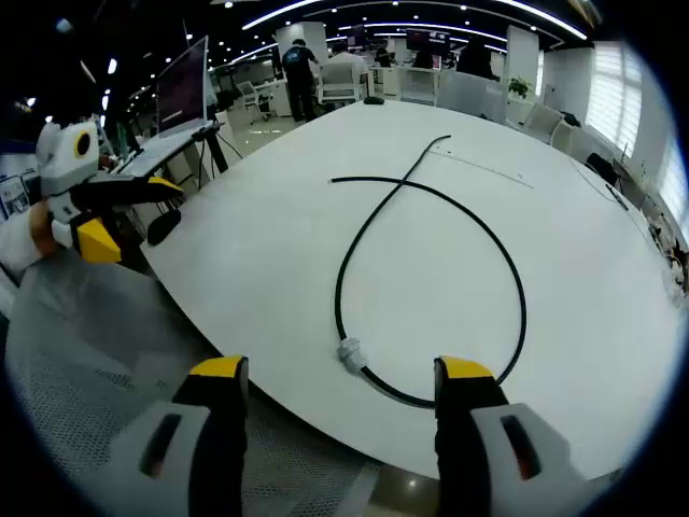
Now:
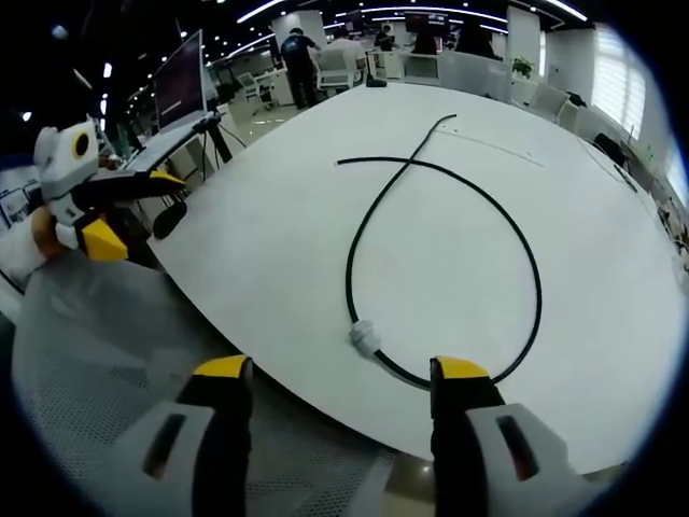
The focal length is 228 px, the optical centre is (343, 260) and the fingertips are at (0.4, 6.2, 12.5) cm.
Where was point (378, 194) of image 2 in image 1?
[370, 214]
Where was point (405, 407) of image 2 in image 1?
[391, 422]
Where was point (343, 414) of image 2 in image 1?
[330, 426]
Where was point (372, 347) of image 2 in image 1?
[359, 363]
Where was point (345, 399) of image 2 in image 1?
[331, 412]
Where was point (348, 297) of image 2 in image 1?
[336, 315]
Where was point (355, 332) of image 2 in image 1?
[343, 348]
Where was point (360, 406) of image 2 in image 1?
[346, 420]
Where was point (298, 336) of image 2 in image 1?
[287, 350]
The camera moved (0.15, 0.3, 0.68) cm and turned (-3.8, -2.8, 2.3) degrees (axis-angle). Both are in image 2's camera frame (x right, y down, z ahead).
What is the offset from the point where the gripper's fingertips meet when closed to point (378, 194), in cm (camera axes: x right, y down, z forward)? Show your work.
Same point in image 1: (370, 214)
Lens distortion: small
Without the rotation = (370, 214) rotated by (3.8, 2.8, -2.3) degrees = (380, 196)
Disparity in x = 380 − 378 = 2 px, too small to triangulate
Estimated depth ≈ 32.3 cm
Right of the camera ≈ 5.1 cm
Down from the camera ≈ -9.8 cm
From the fingertips = (right, down, depth) − fingertips = (5.1, -9.8, 32.3) − (0.4, 6.2, 12.5) = (4.7, -16.0, 19.8) cm
If I closed now, would that point be between the fingertips? no
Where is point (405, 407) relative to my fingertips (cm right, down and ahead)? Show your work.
Same point in image 1: (391, 422)
Lens distortion: too large to triangulate
Estimated depth ≈ 16.0 cm
Right of the camera ≈ 5.3 cm
Down from the camera ≈ 12.6 cm
From the fingertips = (right, down, depth) − fingertips = (5.3, 12.6, 16.0) − (0.4, 6.2, 12.5) = (4.9, 6.4, 3.5) cm
If I closed now, would that point be between the fingertips? no
